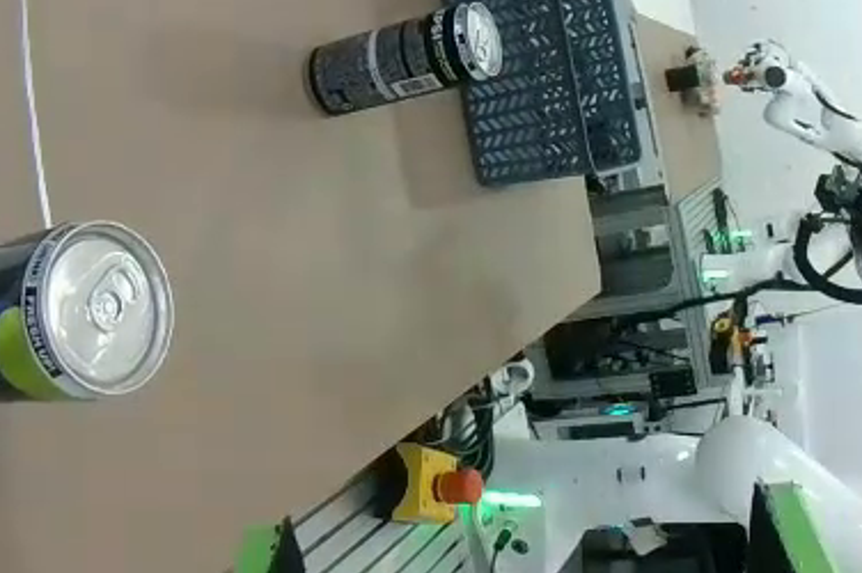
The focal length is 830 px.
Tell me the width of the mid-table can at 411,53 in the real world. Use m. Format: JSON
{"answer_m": 0.054}
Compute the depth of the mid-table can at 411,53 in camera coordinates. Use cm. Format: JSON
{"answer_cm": 55.1}
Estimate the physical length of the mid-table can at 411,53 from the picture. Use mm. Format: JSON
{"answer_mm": 149}
